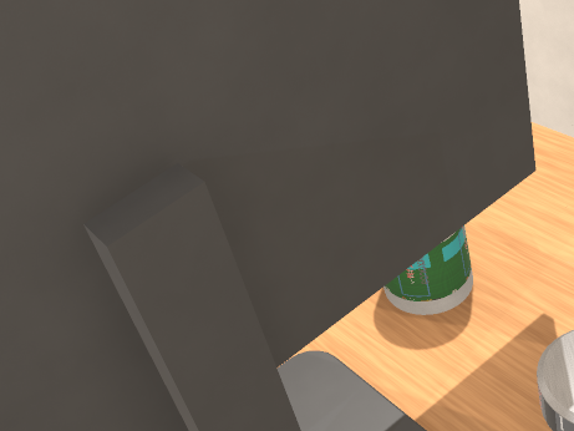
For my depth test, please say which of the spot at (131,11) and the spot at (357,400) is the farther object. Reply in plain English.
=> The spot at (357,400) is deeper.
Please identify which of the spot at (74,338) and the spot at (380,264) is nearest the camera. Reply in plain English.
=> The spot at (74,338) sits closer.
Of the spot at (24,391) and the spot at (397,299), which is a longer way from the camera? Reply in plain English.
=> That's the spot at (397,299).
So how far away from us is the spot at (77,71) in this picture? Answer in meters. Reply in plain English.
=> 0.364 m from the camera.
How much is the distance from the spot at (77,71) to the spot at (380,264)? Answer in meters. Reply in plain English.
=> I'd say 0.250 m.
